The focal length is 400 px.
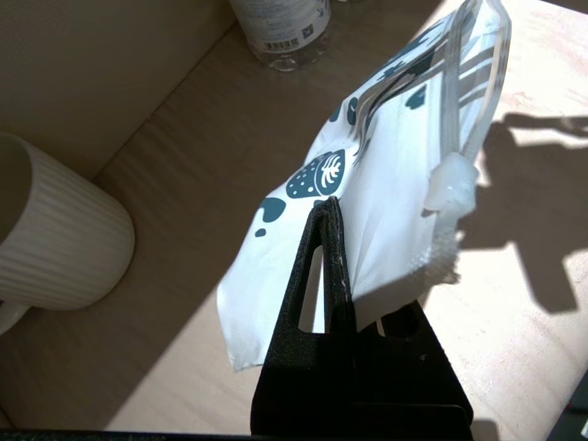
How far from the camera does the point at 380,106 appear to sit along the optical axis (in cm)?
11.3

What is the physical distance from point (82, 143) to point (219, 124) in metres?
0.11

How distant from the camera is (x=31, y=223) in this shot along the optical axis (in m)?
0.21

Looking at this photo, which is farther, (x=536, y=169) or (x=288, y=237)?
(x=536, y=169)

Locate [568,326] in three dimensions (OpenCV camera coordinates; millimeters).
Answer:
(157, 61, 221)

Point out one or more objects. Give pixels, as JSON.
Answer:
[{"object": "printed bag", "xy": [397, 184]}]

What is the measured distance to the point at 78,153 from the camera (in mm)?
315

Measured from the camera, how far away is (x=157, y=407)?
0.836 ft

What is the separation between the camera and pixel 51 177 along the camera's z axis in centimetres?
23.2

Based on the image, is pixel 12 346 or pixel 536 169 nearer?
pixel 536 169

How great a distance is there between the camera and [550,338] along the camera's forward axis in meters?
0.22

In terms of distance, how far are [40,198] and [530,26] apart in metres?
0.35

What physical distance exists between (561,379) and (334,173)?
19.1cm

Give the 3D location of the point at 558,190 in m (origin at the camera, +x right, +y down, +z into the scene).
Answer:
(0.168, -0.019, 0.246)

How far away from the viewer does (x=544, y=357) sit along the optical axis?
21.8cm

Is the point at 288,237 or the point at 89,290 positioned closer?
the point at 288,237

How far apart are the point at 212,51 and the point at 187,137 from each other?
0.09 m

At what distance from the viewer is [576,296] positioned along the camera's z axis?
225 millimetres
